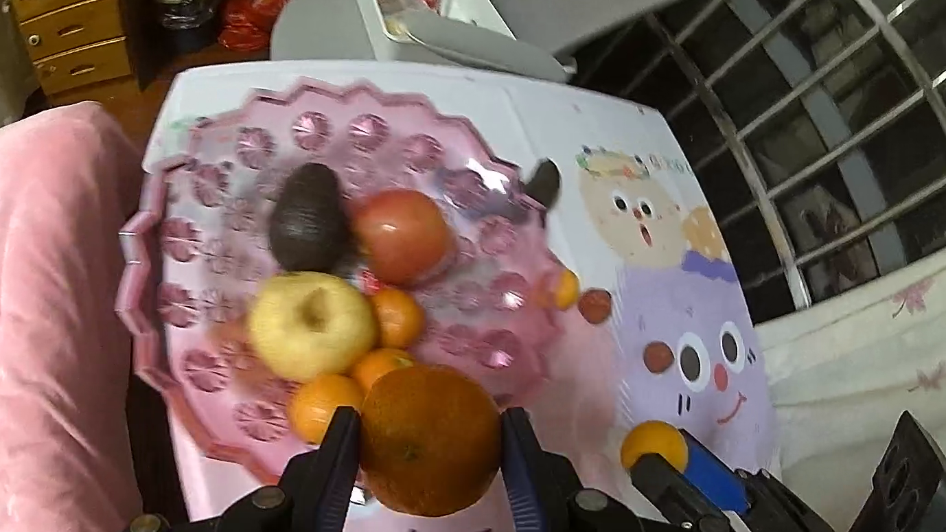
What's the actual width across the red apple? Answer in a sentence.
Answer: It measures about 56 mm.
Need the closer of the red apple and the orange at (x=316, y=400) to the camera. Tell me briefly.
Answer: The orange, by the look of it.
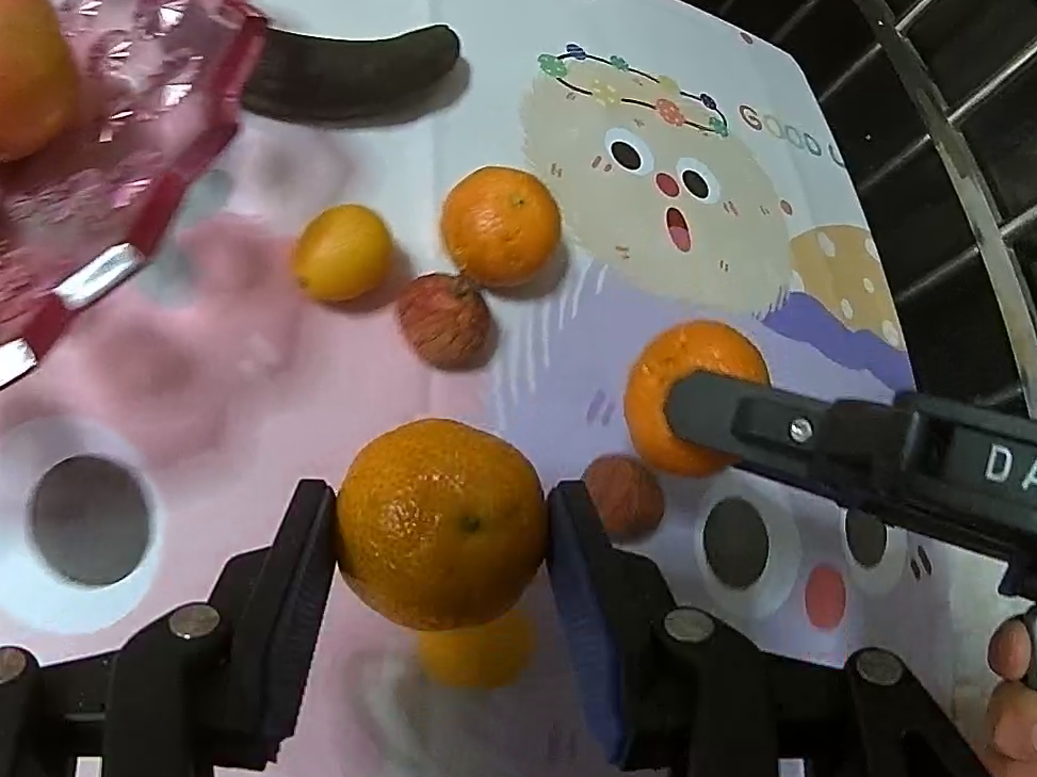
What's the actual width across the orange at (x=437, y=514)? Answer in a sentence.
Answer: It measures about 37 mm.
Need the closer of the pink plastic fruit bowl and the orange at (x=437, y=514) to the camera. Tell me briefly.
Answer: The orange, by the look of it.
